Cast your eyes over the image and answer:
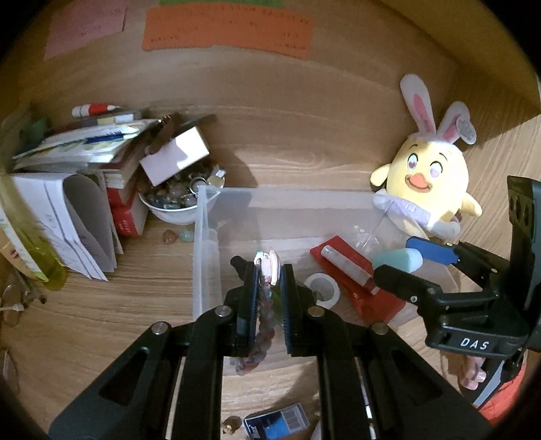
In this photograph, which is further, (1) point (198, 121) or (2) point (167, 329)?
(1) point (198, 121)

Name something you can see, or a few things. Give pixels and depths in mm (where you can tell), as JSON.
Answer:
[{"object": "small white tube", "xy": [345, 269], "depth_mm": 214}, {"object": "braided bracelet", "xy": [265, 304]}, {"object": "clear plastic bin", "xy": [203, 237]}, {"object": "white bowl", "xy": [172, 211], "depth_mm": 199}]

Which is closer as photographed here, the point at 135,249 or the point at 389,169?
the point at 135,249

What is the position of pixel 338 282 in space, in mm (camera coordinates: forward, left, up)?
(218, -78, -72)

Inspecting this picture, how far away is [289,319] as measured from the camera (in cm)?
7.5

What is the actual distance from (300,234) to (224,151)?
0.513 ft

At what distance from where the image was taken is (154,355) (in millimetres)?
48

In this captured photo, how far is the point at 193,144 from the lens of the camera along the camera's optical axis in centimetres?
19.3

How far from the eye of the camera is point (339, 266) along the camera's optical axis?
0.721 ft

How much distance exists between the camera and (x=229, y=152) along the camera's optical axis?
282 mm

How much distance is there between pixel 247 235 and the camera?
0.246 metres

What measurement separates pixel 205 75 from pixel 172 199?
0.510 feet

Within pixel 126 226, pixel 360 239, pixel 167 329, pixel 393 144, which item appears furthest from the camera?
pixel 393 144

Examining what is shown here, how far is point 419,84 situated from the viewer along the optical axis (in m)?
0.215

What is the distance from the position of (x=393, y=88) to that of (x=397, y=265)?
0.953 ft

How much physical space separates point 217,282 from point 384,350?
6.78 inches

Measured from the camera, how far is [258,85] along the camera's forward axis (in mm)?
225

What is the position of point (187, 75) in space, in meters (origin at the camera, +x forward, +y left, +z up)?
(0.194, 0.101, 0.174)
